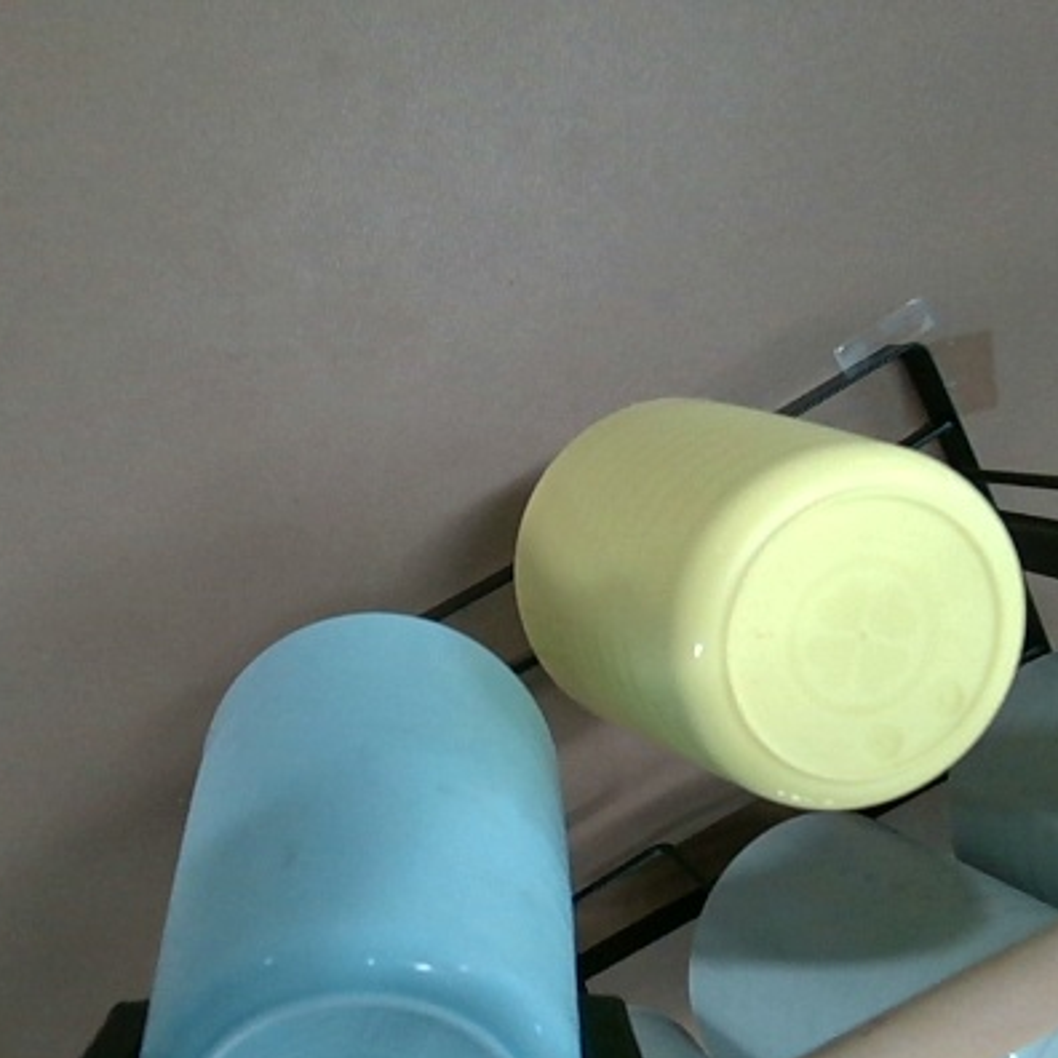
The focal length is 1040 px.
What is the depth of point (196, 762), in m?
0.318
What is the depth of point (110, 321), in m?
0.286
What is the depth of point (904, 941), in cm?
20.7
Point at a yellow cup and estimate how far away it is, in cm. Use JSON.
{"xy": [776, 594], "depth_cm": 15.3}
